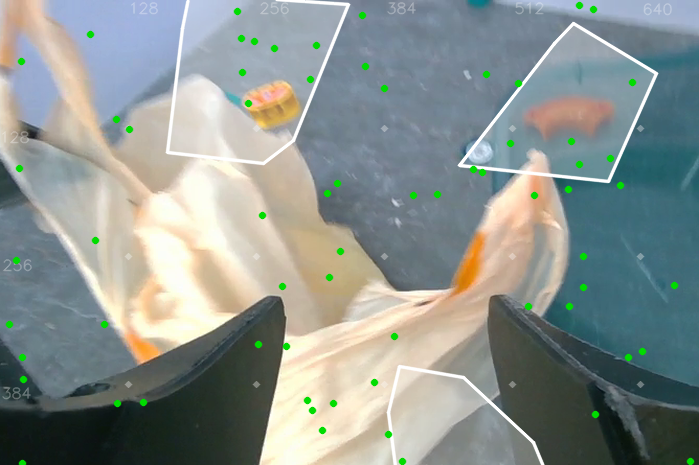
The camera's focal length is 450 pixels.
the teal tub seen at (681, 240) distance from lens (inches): 14.6
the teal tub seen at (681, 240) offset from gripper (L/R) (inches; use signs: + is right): +9.6
